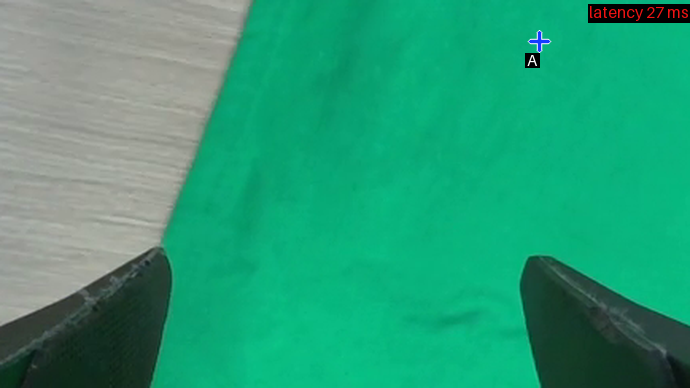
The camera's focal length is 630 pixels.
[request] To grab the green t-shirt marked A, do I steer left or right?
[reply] Right.
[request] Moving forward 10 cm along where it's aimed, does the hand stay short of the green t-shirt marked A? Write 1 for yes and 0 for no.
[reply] 1
